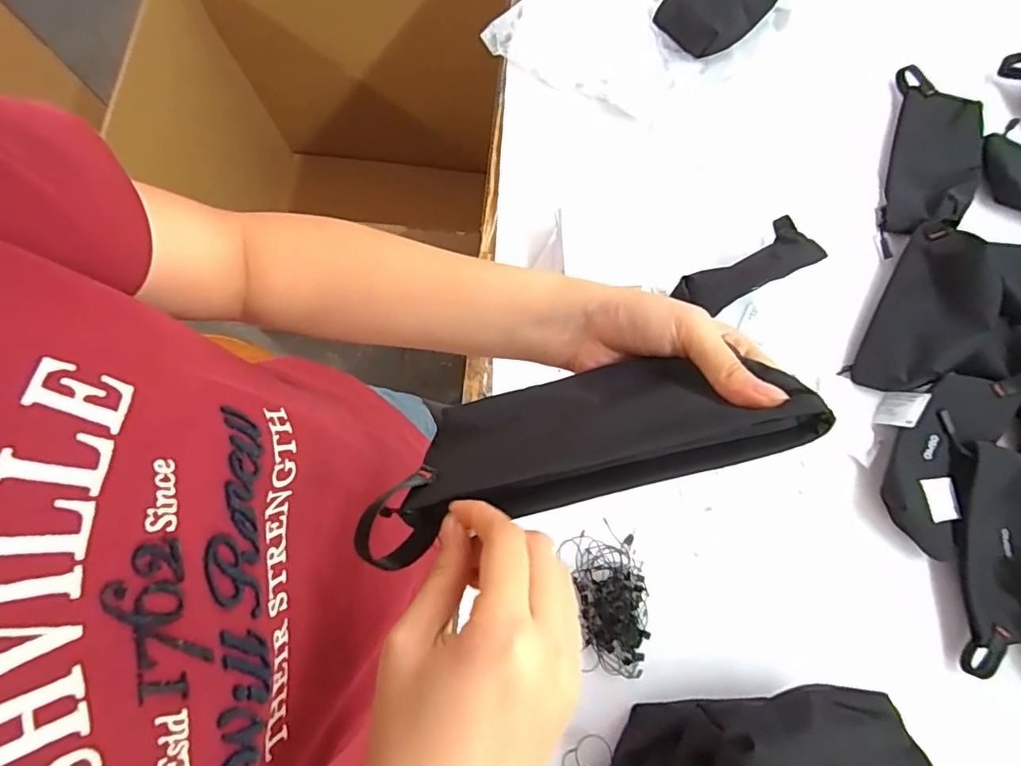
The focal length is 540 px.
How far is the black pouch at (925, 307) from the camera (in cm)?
57.4
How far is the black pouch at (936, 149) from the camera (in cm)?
63.9
